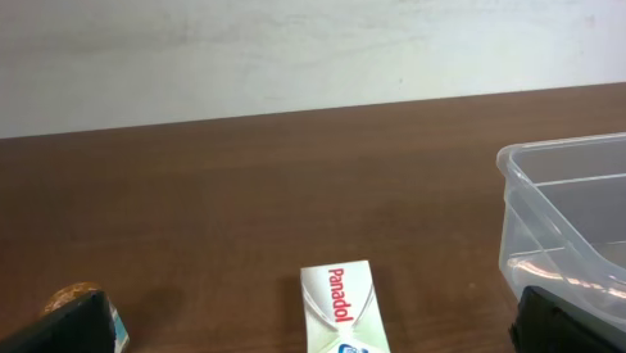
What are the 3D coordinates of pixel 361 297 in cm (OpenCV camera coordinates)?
(3.1, 7.9, 27.4)

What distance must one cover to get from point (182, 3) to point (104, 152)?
219 millimetres

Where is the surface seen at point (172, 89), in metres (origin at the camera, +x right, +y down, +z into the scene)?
(-0.199, -0.124, 0.588)

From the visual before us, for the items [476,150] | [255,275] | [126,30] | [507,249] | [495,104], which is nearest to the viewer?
[507,249]

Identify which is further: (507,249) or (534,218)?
(507,249)

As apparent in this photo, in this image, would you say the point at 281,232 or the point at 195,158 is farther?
the point at 195,158

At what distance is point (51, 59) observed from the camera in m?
0.56

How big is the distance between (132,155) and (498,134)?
45.9 cm

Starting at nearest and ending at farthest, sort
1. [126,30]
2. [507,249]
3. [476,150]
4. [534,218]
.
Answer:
[534,218]
[507,249]
[476,150]
[126,30]

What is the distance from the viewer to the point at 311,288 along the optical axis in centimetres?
28.6

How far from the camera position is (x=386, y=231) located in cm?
37.2

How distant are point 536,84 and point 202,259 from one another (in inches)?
21.29

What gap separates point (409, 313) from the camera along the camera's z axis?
0.30m

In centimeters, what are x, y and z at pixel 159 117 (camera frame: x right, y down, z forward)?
(-22.4, -8.7, 60.9)

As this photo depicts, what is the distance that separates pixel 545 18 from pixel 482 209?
347 mm

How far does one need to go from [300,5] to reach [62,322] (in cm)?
52.6

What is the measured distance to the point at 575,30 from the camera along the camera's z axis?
57.3cm

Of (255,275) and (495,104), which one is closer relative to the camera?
(255,275)

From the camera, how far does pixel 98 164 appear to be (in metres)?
0.52

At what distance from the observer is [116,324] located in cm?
28.2

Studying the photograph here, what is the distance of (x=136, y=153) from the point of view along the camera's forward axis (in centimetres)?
53.6

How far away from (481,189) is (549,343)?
356mm

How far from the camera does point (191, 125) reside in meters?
0.60
